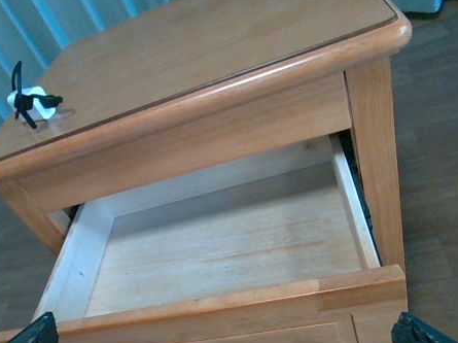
The remaining forward travel before the fingers are even with the drawer @ (x=214, y=341) is 17.8 centimetres.
In the wrist camera image, the vertical offset of the drawer @ (x=214, y=341) from the gripper's pointing line is 18.6 centimetres down.
